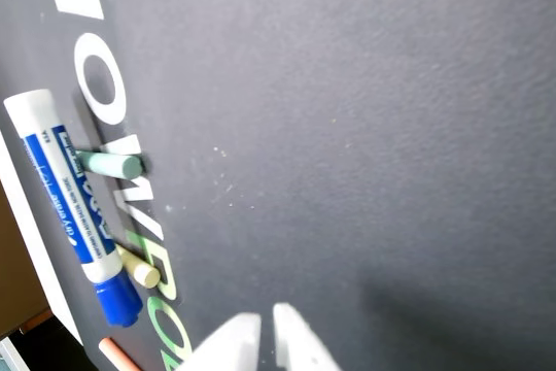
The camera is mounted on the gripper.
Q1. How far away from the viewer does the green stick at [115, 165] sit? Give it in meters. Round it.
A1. 0.15 meters from the camera.

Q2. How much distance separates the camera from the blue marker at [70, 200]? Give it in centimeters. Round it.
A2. The camera is 16 centimeters from the blue marker at [70, 200].

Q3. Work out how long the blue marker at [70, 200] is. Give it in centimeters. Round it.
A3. 12 centimeters.

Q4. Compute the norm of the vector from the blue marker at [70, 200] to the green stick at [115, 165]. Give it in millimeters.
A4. The distance is about 33 millimeters.

